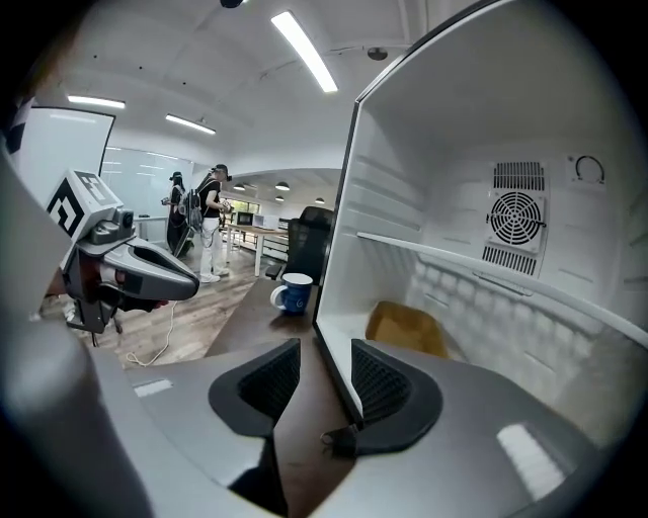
- Quick one: depth of the container @ (404, 327)? Give it in inches. Number only.
= 10.5
- For the log: distance between pixel (255, 381) and the container @ (404, 327)? Give it in inches. Number only.
= 11.4
- From this vantage point, how far off is pixel (406, 282)? Give it in inches. Number only.
= 12.5
- Tell me how far it is between pixel (455, 232) and pixel (242, 248). Give it in inches. Number only.
= 178.0
- How far away from the viewer does pixel (455, 232) sit? Give it in inches. Number only.
= 9.3
